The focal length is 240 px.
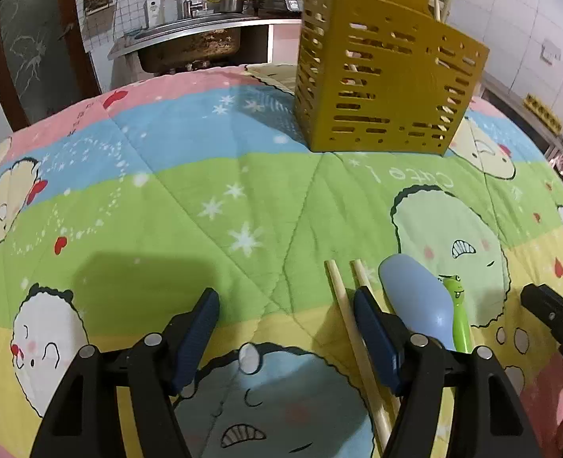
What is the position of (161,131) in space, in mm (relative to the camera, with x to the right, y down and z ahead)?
(-108, -88, 189)

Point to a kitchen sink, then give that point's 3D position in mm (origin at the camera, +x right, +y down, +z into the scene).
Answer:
[191, 46], at (-347, -693, 691)

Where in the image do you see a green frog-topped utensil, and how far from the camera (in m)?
[458,307], 0.107 m

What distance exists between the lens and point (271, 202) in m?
0.15

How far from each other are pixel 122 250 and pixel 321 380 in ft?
0.43

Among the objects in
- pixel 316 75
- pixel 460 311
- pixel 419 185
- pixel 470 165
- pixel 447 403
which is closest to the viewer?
pixel 447 403

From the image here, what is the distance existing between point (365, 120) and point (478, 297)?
0.15 metres

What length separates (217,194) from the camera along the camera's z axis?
15.3 cm

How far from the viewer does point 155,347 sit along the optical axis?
0.212ft

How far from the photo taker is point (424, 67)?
128 mm

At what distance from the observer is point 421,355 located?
0.06m

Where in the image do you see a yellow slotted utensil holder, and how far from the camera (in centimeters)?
[385, 85], 14.3 centimeters

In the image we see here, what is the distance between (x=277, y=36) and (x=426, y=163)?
0.95 m

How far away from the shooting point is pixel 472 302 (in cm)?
11.7

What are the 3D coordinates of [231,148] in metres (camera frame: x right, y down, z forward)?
(-0.038, -0.062, 0.178)

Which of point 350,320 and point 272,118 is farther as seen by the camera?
point 272,118

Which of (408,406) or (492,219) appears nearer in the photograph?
(408,406)

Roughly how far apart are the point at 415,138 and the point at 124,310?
25.5 centimetres

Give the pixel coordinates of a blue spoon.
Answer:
(416, 296)

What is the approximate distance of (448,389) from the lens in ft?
0.29

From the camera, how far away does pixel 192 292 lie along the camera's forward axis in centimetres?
11.8
